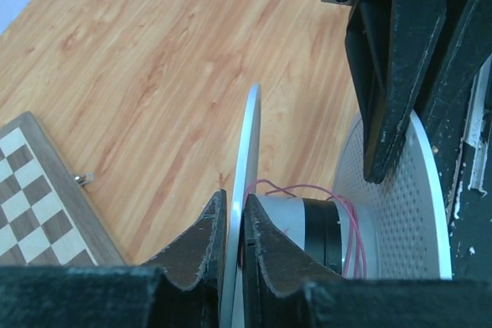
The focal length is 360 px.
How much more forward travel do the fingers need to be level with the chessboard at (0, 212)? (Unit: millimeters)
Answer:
136 mm.
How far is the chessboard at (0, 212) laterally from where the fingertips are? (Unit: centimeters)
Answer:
28.1 cm left.
